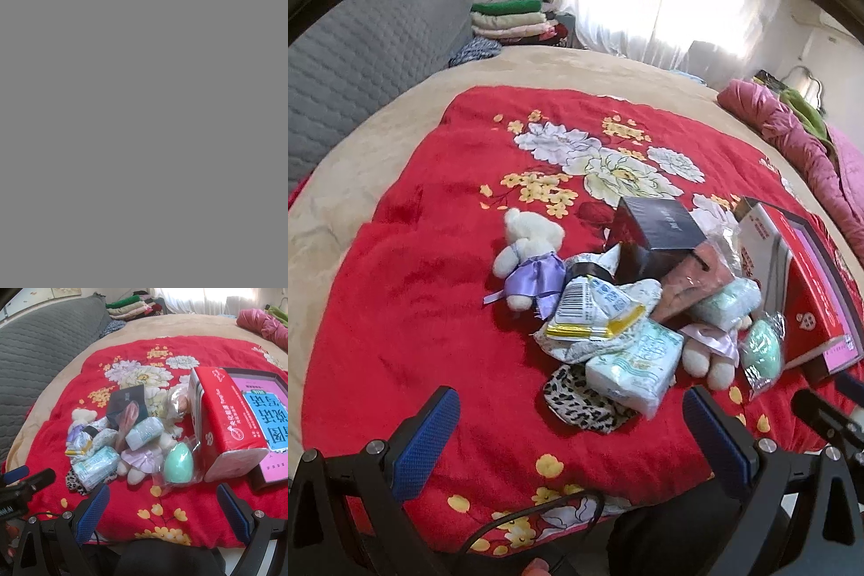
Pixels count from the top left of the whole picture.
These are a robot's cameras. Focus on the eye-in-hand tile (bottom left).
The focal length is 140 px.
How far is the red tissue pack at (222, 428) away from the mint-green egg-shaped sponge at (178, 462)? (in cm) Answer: 7.1
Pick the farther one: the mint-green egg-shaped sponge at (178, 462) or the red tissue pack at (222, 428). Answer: mint-green egg-shaped sponge
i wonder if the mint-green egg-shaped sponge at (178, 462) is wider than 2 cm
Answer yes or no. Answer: yes
